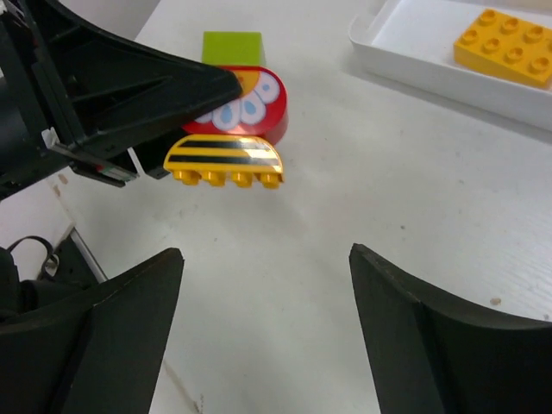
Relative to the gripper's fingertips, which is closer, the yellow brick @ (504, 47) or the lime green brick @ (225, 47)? the lime green brick
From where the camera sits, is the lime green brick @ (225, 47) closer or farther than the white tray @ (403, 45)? closer
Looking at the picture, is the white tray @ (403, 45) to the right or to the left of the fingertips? right
